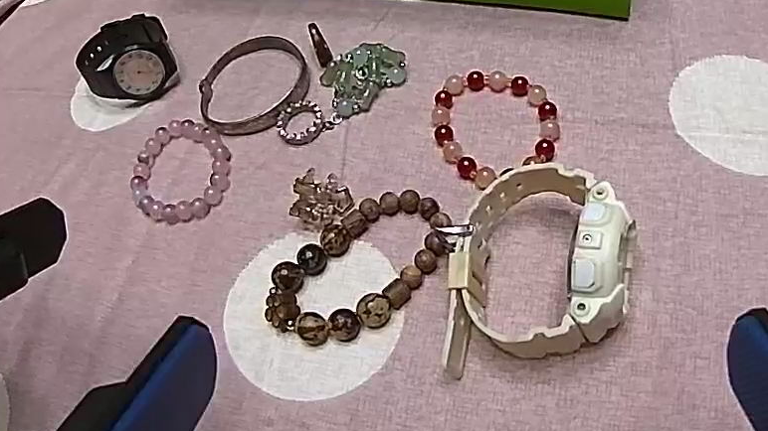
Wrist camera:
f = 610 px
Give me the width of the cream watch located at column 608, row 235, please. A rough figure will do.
About 59 mm

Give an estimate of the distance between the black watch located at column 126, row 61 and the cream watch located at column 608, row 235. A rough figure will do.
About 248 mm

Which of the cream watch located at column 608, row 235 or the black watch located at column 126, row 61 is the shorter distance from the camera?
The cream watch

